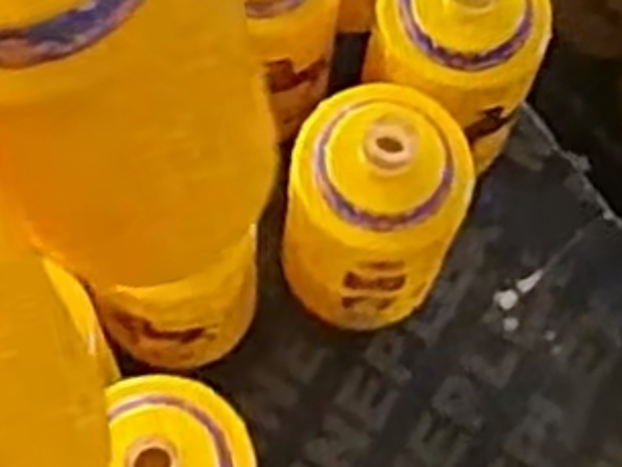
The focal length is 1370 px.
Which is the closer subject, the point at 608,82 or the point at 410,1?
the point at 410,1

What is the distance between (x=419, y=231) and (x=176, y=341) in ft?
0.474

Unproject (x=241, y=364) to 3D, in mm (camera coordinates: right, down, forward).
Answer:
(-39, 74, 782)

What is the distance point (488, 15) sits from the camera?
2.160 feet

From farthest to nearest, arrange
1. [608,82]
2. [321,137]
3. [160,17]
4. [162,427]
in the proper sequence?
[608,82]
[321,137]
[162,427]
[160,17]

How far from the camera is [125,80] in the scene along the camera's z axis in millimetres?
314

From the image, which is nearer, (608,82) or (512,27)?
(512,27)

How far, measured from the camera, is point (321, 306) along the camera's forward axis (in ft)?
2.427

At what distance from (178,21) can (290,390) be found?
0.482 metres

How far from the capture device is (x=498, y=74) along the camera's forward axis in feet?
2.219

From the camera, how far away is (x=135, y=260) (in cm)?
41.6

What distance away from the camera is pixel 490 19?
0.660 m

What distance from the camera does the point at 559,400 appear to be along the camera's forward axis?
78.2 centimetres

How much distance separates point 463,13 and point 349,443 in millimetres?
255

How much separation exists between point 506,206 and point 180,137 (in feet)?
1.629

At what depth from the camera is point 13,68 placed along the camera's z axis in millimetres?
308

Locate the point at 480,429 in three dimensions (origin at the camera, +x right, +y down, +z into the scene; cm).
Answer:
(9.5, 11.0, 77.4)

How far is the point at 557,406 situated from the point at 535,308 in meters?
0.059

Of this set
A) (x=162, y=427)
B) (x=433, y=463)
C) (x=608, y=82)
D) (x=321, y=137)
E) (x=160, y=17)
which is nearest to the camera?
(x=160, y=17)

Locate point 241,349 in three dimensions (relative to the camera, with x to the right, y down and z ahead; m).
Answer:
(-0.040, 0.066, 0.782)

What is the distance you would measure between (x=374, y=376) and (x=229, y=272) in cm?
17.5

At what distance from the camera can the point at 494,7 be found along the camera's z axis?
0.657 m
